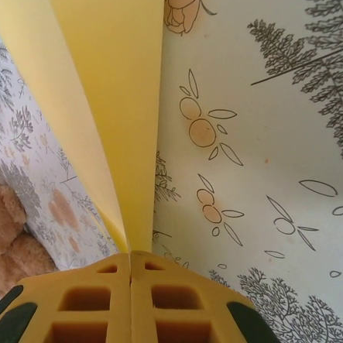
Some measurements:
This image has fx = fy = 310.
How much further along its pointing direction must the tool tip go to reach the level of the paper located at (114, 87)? 0.034 metres
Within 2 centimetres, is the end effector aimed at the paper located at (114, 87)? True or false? false
